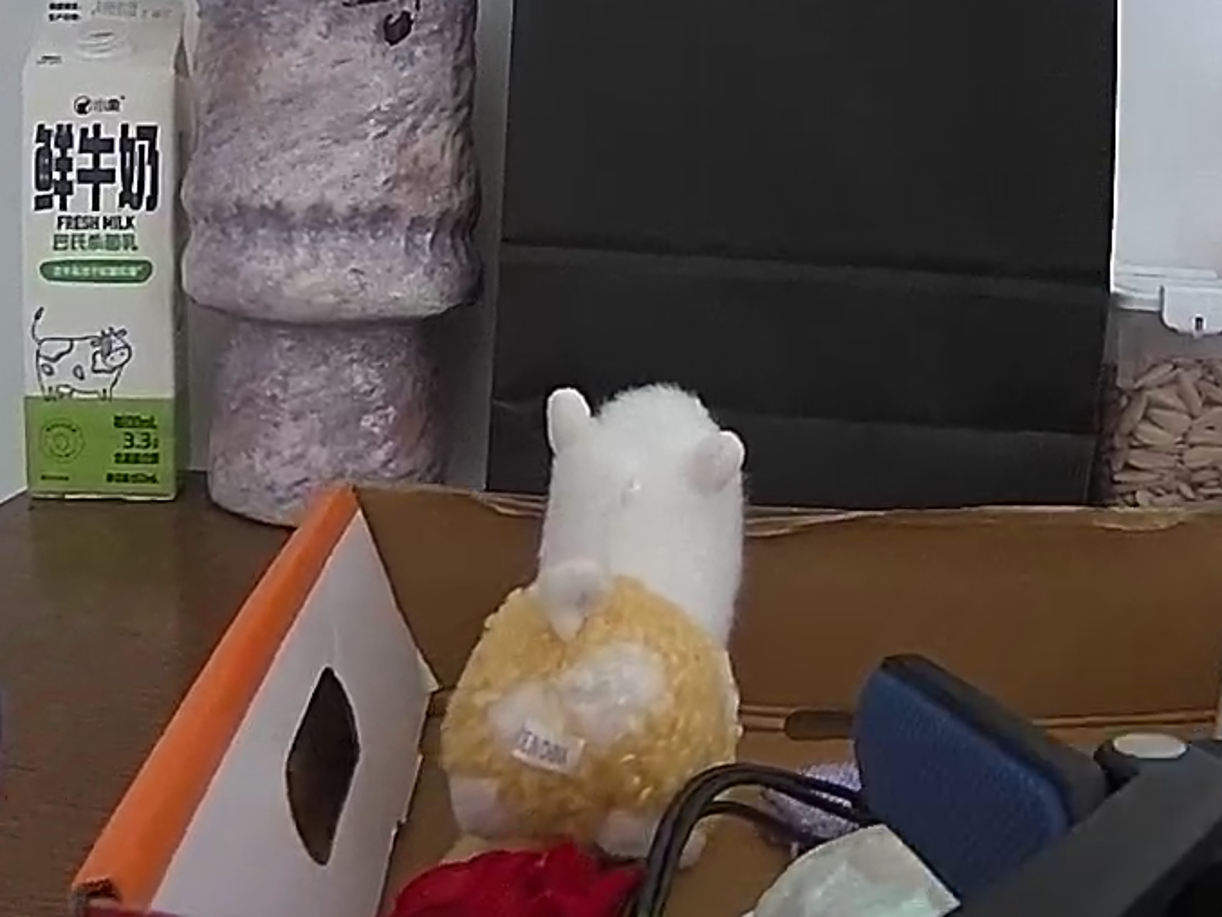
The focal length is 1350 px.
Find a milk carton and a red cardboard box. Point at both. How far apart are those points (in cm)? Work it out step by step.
Milk carton: at (94, 230), depth ~ 59.5 cm
Red cardboard box: at (235, 881), depth ~ 20.4 cm
Offset in the image plane ~ 18.1 cm
Depth offset = 59.5 - 20.4 = 39.1 cm
Total distance = sqrt(offset in the image plane**2 + depth offset**2) = sqrt(18.1**2 + 39.1**2) = 43.1 cm
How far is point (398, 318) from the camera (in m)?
0.569
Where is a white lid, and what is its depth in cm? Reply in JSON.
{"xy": [1186, 295], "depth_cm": 49.0}
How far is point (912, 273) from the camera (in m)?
0.514
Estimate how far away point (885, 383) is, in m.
0.521
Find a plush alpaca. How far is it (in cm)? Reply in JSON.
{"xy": [596, 694], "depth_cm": 24.4}
